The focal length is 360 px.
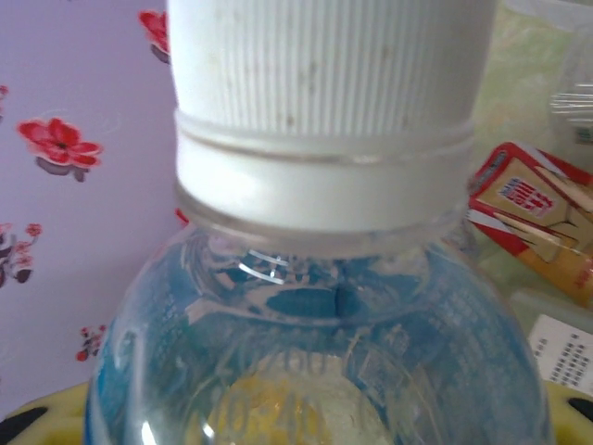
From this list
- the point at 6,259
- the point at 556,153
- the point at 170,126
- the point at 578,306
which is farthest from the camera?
the point at 170,126

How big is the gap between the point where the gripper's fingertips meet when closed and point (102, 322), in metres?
0.67

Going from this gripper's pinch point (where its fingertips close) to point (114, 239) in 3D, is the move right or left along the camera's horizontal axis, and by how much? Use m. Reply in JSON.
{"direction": "left", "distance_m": 0.332}

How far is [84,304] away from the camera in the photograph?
623 millimetres

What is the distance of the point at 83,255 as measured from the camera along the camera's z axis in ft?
2.02

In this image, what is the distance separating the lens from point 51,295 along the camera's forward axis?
1.939 ft

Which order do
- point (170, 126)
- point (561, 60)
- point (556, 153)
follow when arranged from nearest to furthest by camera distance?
point (556, 153) < point (561, 60) < point (170, 126)

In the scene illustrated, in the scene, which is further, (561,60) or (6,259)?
(6,259)

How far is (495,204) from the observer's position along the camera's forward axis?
20.8cm

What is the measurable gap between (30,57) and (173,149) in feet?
0.82

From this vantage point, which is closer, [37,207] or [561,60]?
[561,60]

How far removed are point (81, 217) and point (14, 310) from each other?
17.3 centimetres

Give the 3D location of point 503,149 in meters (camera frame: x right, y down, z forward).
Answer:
(0.123, -0.044, 0.215)

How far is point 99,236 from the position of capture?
0.63 metres

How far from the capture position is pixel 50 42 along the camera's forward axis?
0.56m

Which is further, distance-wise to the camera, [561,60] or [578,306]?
[561,60]

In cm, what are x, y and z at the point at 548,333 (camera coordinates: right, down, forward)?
(11.7, 5.1, 16.7)

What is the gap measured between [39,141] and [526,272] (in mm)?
665

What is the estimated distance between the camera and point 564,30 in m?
0.27

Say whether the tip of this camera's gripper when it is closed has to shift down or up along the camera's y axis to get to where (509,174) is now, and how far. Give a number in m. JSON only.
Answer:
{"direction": "up", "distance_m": 0.064}

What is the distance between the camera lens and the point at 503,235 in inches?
8.14

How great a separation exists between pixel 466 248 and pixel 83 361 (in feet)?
2.19

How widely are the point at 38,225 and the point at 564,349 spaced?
0.68 meters

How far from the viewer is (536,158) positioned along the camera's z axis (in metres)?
0.20

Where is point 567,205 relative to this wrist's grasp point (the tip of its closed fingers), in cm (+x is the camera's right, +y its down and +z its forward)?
(13.3, -4.5, 8.7)

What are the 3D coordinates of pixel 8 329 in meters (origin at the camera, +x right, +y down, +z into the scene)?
(-0.458, 0.168, 0.563)

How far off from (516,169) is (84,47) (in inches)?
25.93
